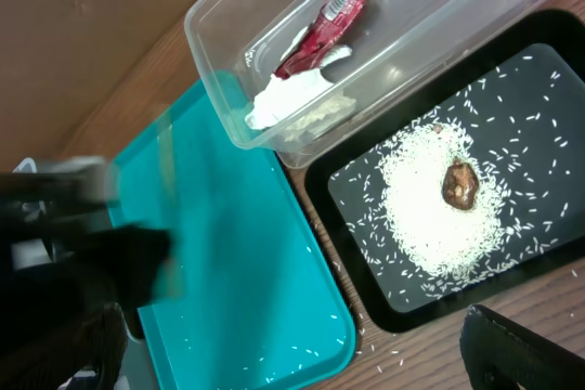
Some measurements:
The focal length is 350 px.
The depth at the teal tray at pixel column 255, row 332 is 16.9 inches.
For alignment with the teal tray at pixel column 255, row 332, the direction of travel is left.
